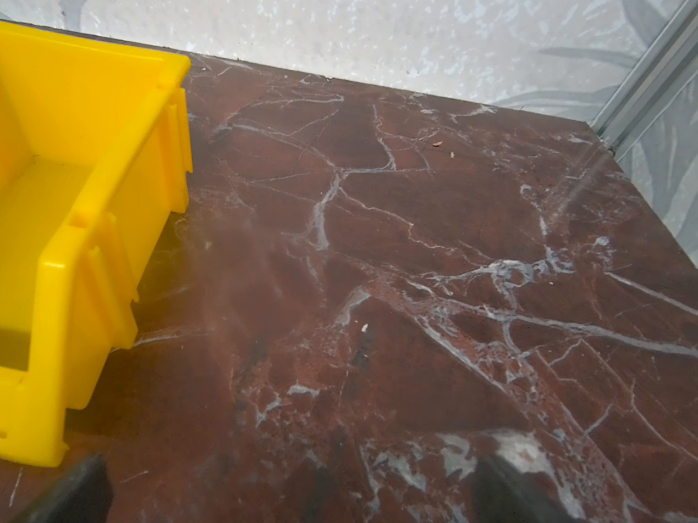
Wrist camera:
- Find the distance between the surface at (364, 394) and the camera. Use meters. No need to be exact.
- 0.18 m
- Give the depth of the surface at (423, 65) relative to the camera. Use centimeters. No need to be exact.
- 42 cm
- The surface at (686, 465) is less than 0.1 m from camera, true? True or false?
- false
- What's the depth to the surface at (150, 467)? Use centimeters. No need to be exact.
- 14 cm
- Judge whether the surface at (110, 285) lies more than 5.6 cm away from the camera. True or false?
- true
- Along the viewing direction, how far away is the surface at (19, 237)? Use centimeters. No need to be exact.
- 18 cm
